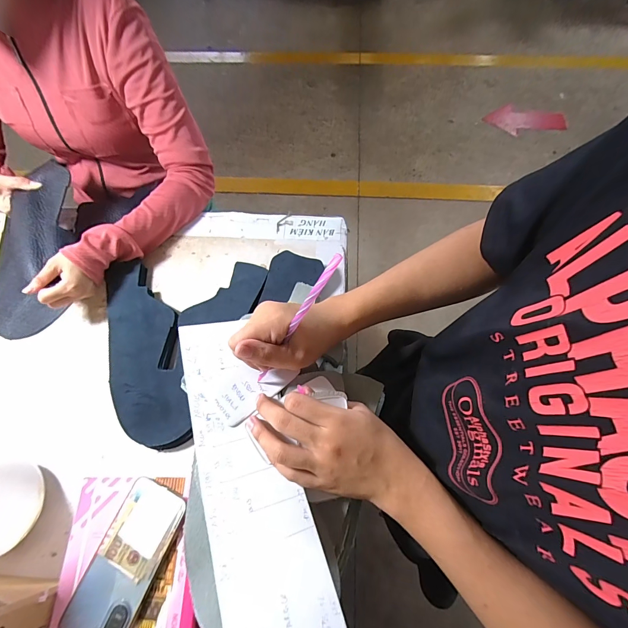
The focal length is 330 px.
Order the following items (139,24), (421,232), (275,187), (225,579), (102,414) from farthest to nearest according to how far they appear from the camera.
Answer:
1. (275,187)
2. (421,232)
3. (139,24)
4. (102,414)
5. (225,579)

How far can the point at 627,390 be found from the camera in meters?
0.187

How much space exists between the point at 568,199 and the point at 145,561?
554 millimetres

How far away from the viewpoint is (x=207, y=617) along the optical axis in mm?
302

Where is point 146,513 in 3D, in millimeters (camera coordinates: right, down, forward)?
(-204, 242, 391)

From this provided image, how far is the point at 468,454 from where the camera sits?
297mm

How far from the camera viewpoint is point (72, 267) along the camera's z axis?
0.491 m

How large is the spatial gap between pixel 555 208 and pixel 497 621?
1.119ft

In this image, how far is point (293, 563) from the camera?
276mm

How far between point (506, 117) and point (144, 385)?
2430 mm

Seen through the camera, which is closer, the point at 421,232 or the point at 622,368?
the point at 622,368

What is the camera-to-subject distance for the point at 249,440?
1.080 feet

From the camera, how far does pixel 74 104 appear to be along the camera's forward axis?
1.847ft

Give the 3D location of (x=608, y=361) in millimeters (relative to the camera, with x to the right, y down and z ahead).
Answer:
(172, 28, 197)

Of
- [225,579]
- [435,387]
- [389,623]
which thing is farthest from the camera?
[389,623]

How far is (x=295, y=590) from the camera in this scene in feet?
0.863

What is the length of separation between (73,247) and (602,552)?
65.5cm

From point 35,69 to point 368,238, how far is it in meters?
1.374

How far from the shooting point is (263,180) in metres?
1.879

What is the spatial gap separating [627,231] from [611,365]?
0.084 metres

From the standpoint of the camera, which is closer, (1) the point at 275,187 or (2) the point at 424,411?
(2) the point at 424,411

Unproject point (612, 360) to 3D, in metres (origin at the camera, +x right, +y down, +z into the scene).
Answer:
(0.172, 0.027, 0.195)

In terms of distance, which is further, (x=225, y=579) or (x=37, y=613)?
(x=37, y=613)
